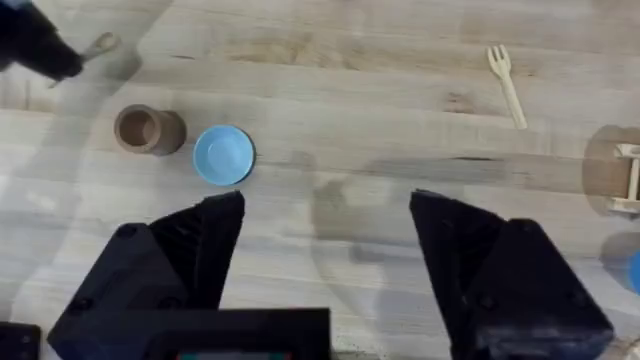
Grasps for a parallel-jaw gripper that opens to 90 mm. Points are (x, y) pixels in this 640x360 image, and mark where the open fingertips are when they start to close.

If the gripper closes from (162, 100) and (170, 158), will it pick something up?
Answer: Yes

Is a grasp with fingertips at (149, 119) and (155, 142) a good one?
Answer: No

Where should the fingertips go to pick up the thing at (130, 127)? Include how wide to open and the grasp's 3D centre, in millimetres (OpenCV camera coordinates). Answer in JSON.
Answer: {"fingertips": [[143, 162], [159, 102]], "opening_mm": 79, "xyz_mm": [-218, -53, 460]}

